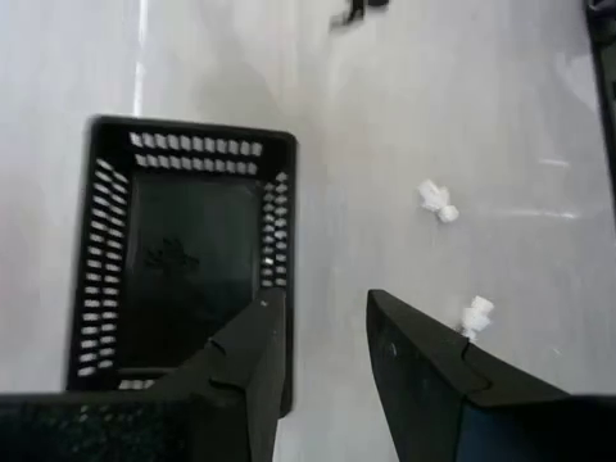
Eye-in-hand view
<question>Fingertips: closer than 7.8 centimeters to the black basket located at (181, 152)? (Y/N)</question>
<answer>N</answer>
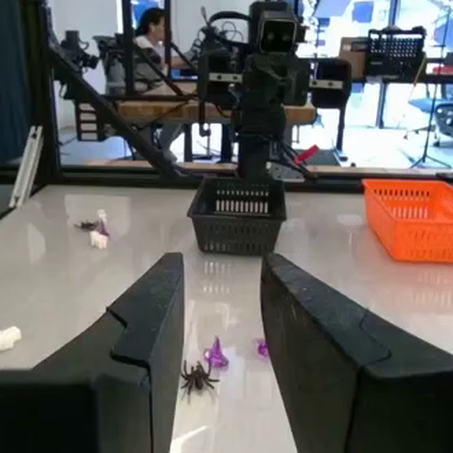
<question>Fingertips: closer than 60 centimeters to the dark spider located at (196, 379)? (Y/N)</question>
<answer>Y</answer>
